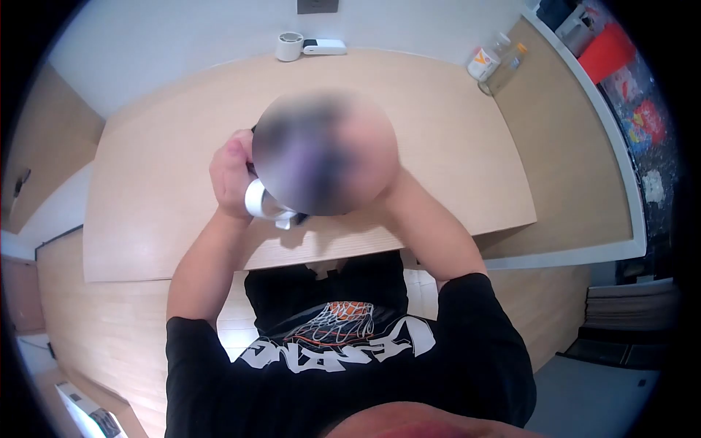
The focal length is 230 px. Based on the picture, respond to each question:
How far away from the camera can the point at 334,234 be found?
1.155 feet

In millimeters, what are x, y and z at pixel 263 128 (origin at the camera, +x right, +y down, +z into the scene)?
(-74, -96, 181)

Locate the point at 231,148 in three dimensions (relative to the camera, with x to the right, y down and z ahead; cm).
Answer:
(-10.2, -7.7, 17.6)

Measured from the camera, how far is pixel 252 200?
20.4 centimetres

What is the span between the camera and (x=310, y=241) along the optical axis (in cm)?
34.3

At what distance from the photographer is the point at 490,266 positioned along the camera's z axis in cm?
55.6

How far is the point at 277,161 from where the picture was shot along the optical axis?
18.8 cm

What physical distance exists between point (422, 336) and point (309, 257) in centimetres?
20.1

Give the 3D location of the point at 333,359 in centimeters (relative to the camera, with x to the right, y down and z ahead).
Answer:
(-1.4, 16.7, 26.4)

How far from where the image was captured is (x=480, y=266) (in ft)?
1.013

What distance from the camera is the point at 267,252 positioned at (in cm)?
32.8

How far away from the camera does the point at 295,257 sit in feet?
1.102

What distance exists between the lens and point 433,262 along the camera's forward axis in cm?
31.3
